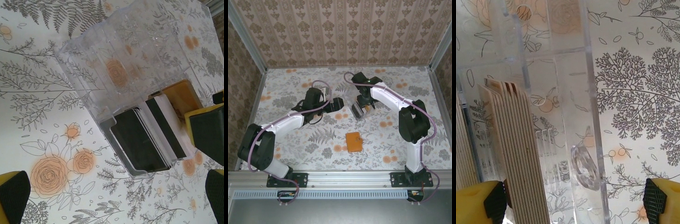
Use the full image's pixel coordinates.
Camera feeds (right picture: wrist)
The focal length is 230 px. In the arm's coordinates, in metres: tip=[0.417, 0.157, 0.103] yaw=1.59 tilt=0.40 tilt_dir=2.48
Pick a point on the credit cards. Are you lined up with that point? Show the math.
Credit cards: pixel (520, 161)
Spot straight below the gripper: (544, 135)
Error right in the image ≈ -0.021 m
Error up in the image ≈ 0.018 m, after correcting for the viewing angle (in raw pixels, the point is below the landing spot)
Image right, in the arm's axes = (cos(yaw), sin(yaw)) = (cos(1.59), sin(1.59)) = (-0.019, 1.000)
Image up, in the arm's axes = (-sin(yaw), cos(yaw)) = (-1.000, -0.019)
Move = error right × image right + error up × image up = -0.021 × (-0.019, 1.000) + 0.018 × (-1.000, -0.019) = (-0.018, -0.021) m
New position = tip + move = (0.417, 0.157) + (-0.018, -0.021) = (0.399, 0.136) m
Length of the move = √((-0.018)² + (-0.021)²) = 0.028 m
Lined up (within 0.02 m)? 0.028 ≥ 0.02, so no
